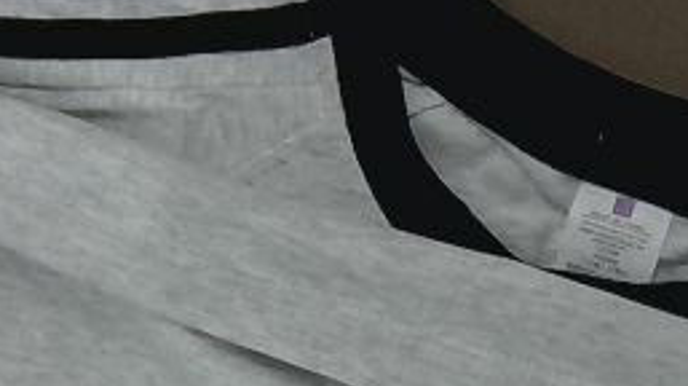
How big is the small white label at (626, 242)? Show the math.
True size ≈ 2.6 cm
Edges: (566, 223), (660, 254)
Size in the image = √((660 − 566)² + (254 − 223)²) = 99 px
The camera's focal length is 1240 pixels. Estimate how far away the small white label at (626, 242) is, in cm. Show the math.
Depth = focal length × true size ÷ size in the image = 1240 × 2.6 ÷ 99 = 32.6 cm
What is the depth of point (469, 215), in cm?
33.1
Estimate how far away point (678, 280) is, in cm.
32.0
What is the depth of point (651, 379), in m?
0.31
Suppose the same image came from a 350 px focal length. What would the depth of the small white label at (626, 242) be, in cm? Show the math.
Depth = focal length × true size ÷ size in the image = 350 × 2.6 ÷ 99 = 9.2 cm
